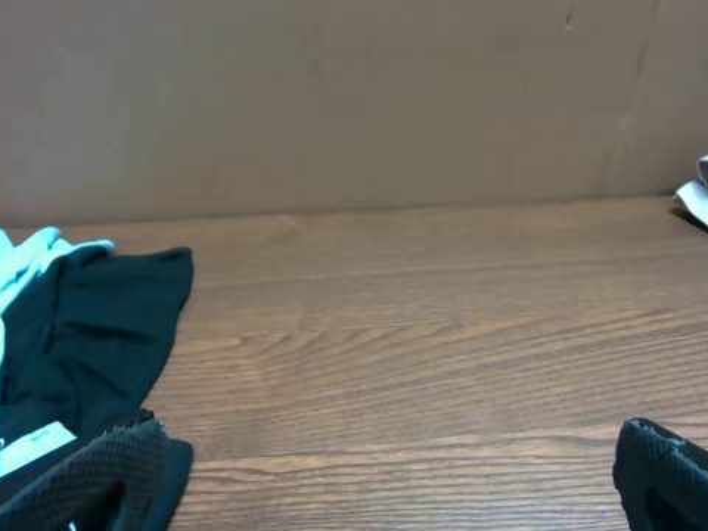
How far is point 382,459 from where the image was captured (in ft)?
0.96

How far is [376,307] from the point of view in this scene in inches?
17.15

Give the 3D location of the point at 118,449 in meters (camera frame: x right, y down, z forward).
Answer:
(-0.040, 0.031, 0.084)

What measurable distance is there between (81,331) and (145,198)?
267mm

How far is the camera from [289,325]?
419mm

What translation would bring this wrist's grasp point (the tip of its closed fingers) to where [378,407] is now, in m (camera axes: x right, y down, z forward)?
(0.011, 0.064, 0.235)

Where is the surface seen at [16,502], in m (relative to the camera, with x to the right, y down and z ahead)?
(-0.042, 0.030, 0.063)

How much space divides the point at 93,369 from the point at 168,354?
0.05 m

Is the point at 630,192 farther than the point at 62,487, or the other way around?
the point at 630,192

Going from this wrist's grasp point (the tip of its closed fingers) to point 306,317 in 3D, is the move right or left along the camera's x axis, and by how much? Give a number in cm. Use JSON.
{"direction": "left", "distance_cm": 4.8}

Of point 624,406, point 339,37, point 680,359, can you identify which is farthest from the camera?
point 339,37

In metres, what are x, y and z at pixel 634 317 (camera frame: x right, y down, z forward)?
(0.245, 0.046, 0.398)

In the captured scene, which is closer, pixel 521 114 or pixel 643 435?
pixel 643 435

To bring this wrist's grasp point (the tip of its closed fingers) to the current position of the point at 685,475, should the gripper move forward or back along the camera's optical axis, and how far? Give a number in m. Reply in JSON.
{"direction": "back", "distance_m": 0.025}

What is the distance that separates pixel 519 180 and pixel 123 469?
1.982 feet

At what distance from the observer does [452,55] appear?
521 mm

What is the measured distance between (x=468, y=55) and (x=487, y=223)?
193 millimetres

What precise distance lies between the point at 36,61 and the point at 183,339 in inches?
13.90

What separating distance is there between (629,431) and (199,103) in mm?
556

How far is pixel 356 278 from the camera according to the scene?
48.2cm

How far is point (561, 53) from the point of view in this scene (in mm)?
522

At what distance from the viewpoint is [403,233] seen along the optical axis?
56.5cm

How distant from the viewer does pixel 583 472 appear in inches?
10.73

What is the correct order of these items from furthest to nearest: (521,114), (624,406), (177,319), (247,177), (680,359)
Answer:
(247,177) → (521,114) → (177,319) → (680,359) → (624,406)

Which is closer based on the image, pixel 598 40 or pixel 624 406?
pixel 624 406

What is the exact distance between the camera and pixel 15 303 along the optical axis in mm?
409

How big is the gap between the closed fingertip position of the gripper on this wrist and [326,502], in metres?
0.20
